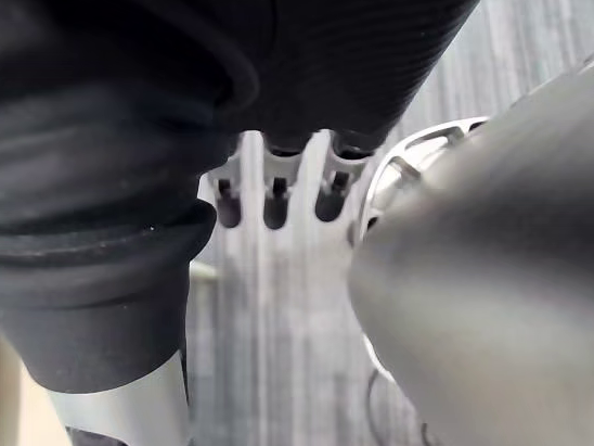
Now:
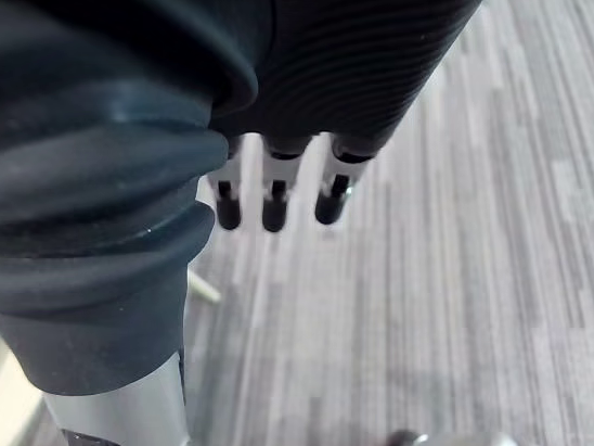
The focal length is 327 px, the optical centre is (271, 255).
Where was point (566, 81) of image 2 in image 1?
out of view
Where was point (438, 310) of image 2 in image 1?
hidden
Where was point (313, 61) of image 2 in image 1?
on the gripper
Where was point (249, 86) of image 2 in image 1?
on the gripper
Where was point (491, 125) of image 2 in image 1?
[518, 29]
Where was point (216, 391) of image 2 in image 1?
[231, 375]
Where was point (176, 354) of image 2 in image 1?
on the gripper
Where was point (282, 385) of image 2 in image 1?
[302, 363]
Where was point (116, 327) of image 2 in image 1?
on the gripper
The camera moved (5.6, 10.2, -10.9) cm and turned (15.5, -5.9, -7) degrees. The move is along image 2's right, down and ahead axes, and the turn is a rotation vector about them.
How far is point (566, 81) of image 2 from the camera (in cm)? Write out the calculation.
In image 1: out of view, so can't triangulate
Estimated depth ≈ 70.7 cm
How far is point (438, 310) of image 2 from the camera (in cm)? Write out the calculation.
In image 1: hidden, so can't triangulate
Estimated depth ≈ 58.6 cm
